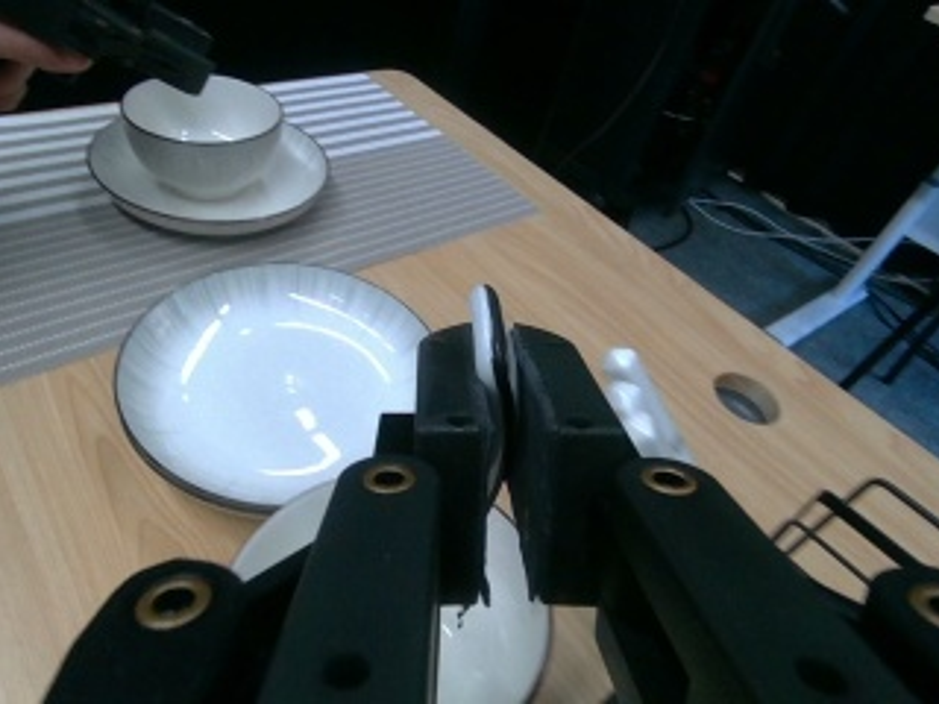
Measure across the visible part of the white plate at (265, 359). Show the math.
Actual span ≈ 17.2 cm
Edges: (144, 452), (392, 300)
Span in the image = √((392 − 144)² + (452 − 300)²) = 291 px
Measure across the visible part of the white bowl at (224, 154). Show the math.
Actual span ≈ 10.2 cm
Edges: (127, 137), (277, 137)
Span in the image = 277 − 127 = 150 px
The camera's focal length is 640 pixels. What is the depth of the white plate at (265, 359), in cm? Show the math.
Distance = focal length × actual span ÷ span in the image = 640 × 17.2 ÷ 291 = 37.8 cm
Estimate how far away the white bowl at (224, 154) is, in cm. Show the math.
Distance = focal length × actual span ÷ span in the image = 640 × 10.2 ÷ 150 = 43.5 cm
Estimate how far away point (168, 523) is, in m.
0.318
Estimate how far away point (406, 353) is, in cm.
39.5
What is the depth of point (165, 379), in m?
0.356
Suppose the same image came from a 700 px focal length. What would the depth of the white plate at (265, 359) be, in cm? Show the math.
Distance = focal length × actual span ÷ span in the image = 700 × 17.2 ÷ 291 = 41.4 cm
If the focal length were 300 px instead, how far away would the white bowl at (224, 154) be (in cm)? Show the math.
Distance = focal length × actual span ÷ span in the image = 300 × 10.2 ÷ 150 = 20.4 cm
